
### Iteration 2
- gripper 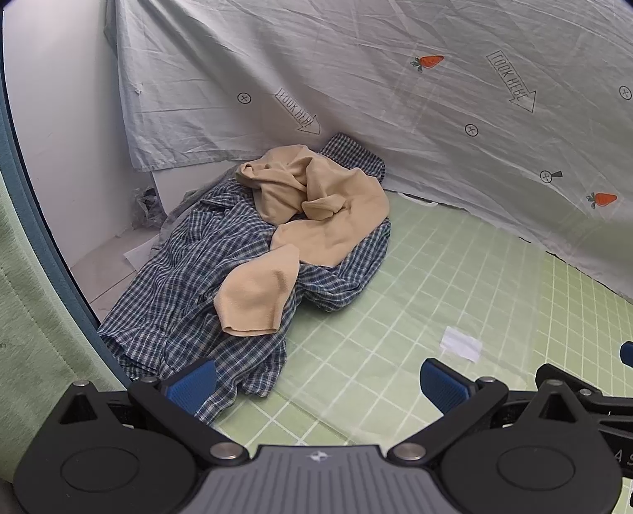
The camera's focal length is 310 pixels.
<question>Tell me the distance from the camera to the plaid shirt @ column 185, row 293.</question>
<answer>That's 14.5 inches.</answer>
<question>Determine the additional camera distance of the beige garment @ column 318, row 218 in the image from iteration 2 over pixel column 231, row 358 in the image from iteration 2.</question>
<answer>I'd say 8.7 inches.</answer>

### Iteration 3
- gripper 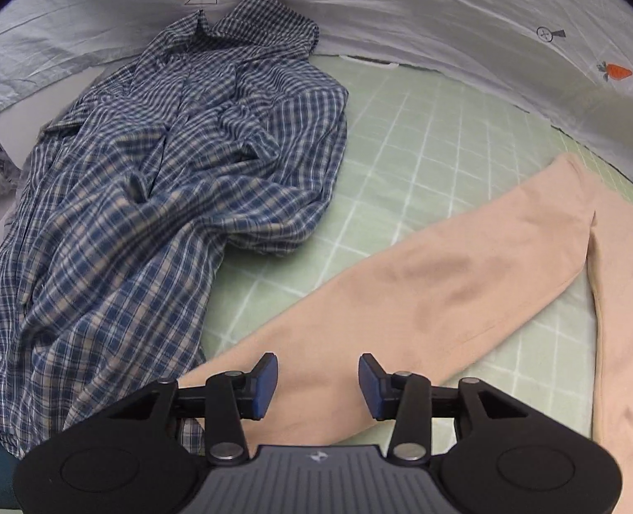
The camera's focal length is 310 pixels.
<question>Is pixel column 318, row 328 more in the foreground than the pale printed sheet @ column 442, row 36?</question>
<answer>yes</answer>
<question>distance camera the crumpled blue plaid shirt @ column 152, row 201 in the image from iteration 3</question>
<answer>That's 5.2 inches.</answer>
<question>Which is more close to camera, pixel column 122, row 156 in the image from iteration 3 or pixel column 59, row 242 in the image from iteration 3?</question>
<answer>Pixel column 59, row 242 in the image from iteration 3 sits closer.</answer>
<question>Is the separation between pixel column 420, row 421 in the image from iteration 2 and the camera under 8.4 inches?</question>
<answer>no</answer>
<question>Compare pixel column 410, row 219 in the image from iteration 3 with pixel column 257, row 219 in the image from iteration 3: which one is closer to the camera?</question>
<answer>I'd say pixel column 257, row 219 in the image from iteration 3.</answer>
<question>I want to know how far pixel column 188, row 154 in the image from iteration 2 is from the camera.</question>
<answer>Approximately 21.7 inches.</answer>
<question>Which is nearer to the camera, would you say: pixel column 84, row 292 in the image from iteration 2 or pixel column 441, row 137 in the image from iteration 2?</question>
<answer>The closer one is pixel column 84, row 292 in the image from iteration 2.</answer>
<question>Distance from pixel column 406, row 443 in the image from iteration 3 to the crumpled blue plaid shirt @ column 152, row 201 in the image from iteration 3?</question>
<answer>Approximately 5.5 inches.</answer>
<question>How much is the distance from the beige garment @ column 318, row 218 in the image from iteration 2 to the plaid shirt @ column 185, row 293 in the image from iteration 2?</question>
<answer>9.9 inches</answer>
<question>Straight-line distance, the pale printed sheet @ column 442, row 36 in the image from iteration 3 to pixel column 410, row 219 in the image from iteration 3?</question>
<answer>My estimate is 15.7 inches.</answer>
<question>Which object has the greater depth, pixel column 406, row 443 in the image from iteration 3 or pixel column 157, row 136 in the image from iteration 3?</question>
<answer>Pixel column 157, row 136 in the image from iteration 3 is the farther one.</answer>
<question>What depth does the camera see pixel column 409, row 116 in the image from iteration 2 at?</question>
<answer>24.7 inches from the camera.</answer>
